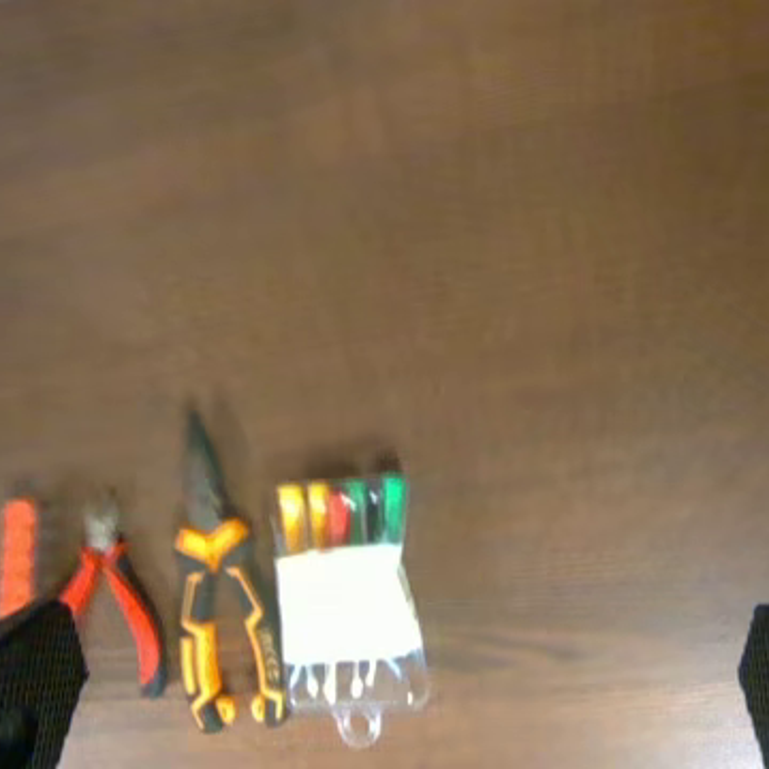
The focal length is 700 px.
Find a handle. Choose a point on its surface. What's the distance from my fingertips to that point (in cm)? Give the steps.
Where the fingertips would meet: pixel (402, 636), depth ≈ 9.5 cm
Handle: pixel (142, 618), depth ≈ 36.9 cm
Ahead = object depth - fingertip depth = 36.9 - 9.5 = 27.4 cm
Right of the fingertips ≈ -14.0 cm
Down from the fingertips ≈ 9.2 cm
Straight-line distance = √(ahead² + right² + down²) = √(27.4² + (-14.0)² + 9.2²) = 32.1 cm
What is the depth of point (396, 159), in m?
0.366
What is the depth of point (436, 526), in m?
0.351
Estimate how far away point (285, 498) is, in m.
0.352
